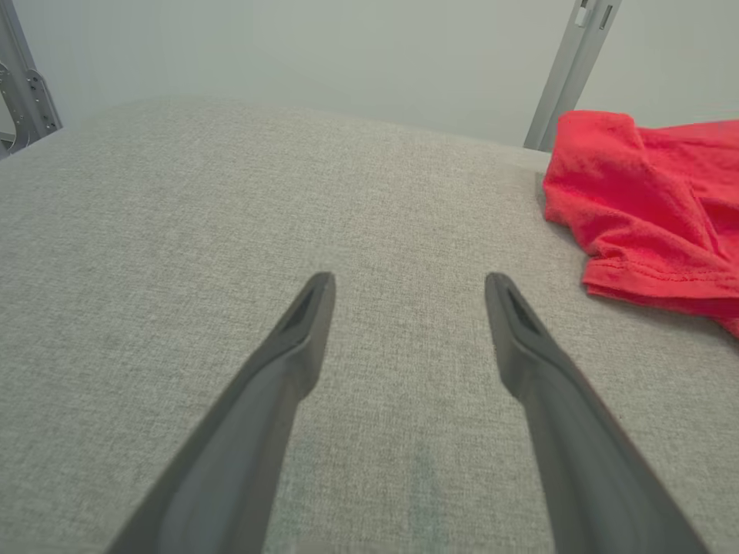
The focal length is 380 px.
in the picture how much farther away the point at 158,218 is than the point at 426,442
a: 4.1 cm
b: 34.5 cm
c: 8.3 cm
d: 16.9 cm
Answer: c: 8.3 cm
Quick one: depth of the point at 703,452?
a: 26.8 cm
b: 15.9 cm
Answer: b: 15.9 cm
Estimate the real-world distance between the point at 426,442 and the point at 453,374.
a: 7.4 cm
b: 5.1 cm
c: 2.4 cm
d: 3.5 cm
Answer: d: 3.5 cm
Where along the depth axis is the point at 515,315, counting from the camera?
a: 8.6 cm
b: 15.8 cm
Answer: a: 8.6 cm
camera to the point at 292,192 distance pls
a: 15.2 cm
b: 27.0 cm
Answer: b: 27.0 cm
